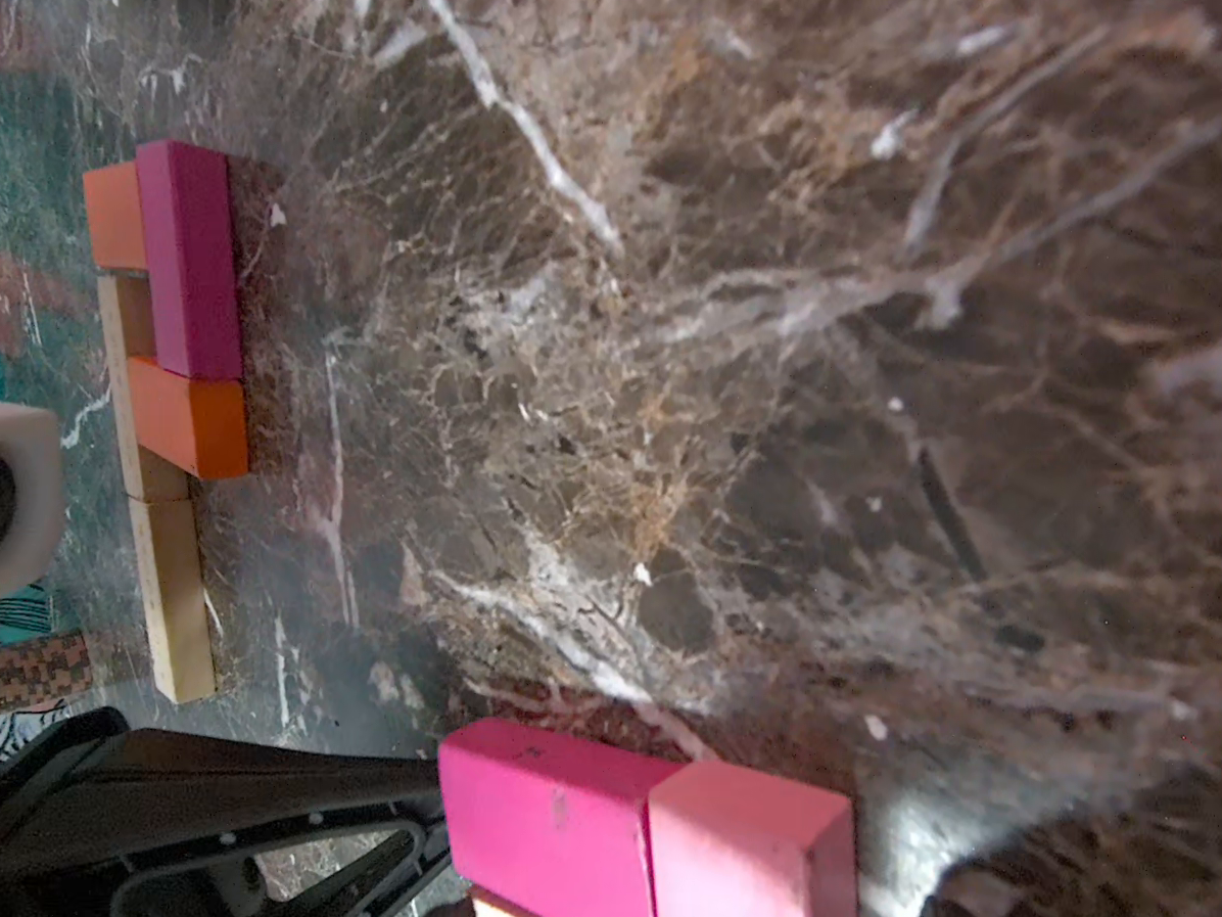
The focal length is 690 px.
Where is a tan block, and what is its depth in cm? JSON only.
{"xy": [162, 519], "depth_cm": 25.9}
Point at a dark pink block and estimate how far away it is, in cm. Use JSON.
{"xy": [183, 175], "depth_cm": 19.3}
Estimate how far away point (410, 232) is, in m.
0.150
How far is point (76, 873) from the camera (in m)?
0.124
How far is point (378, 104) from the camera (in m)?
0.150
